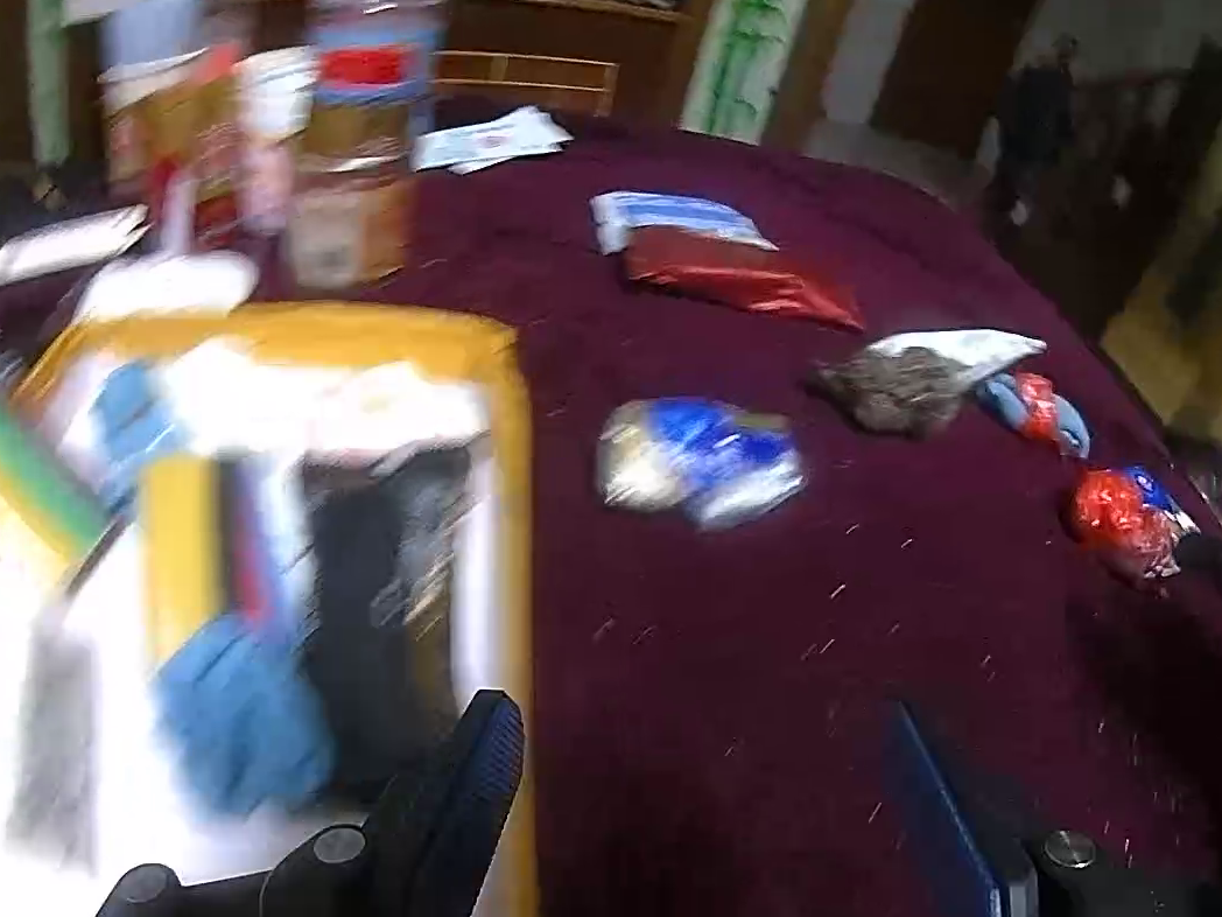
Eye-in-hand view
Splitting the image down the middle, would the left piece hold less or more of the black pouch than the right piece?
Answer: More.
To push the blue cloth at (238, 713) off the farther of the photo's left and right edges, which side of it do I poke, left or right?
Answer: Left.
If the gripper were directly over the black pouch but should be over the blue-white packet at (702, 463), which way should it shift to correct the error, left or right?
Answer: Right.
